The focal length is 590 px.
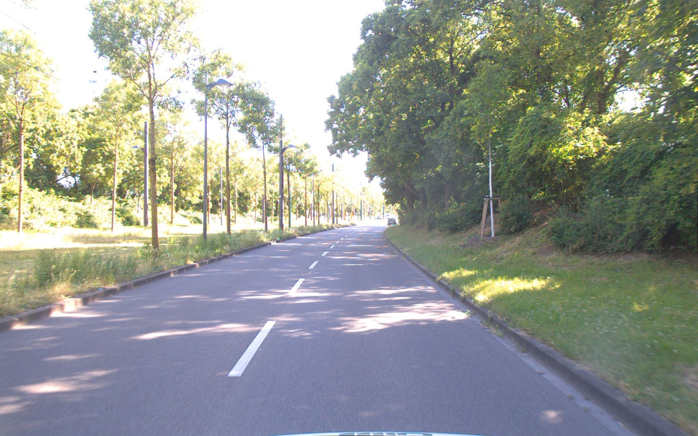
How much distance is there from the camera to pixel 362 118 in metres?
38.6

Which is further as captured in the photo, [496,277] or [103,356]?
[496,277]

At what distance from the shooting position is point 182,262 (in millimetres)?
16482

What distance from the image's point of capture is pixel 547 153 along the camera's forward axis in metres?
16.0

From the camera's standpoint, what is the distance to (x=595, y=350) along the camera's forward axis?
5.94 meters

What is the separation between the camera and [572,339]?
21.2 ft

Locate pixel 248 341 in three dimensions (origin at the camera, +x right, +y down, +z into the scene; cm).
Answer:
(-131, 149, 725)

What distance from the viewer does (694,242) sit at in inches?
506

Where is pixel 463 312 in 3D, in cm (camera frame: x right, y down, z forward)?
(179, 154, 965)

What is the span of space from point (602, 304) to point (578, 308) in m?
0.53

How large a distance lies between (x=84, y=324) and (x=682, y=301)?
851cm

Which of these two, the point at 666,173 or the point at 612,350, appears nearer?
the point at 612,350

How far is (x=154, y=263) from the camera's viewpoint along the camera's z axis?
14.6 metres

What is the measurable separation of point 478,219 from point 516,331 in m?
15.8

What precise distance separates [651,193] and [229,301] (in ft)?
30.6

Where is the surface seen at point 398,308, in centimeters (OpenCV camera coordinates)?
(75, 153, 999)

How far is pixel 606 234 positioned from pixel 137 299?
10392mm

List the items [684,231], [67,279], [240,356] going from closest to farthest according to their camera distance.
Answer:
[240,356]
[67,279]
[684,231]

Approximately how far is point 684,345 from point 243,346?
471 cm

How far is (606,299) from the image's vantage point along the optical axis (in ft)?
27.6

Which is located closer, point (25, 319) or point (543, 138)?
point (25, 319)

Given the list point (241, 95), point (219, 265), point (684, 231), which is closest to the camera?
point (684, 231)

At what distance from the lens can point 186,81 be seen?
17067mm
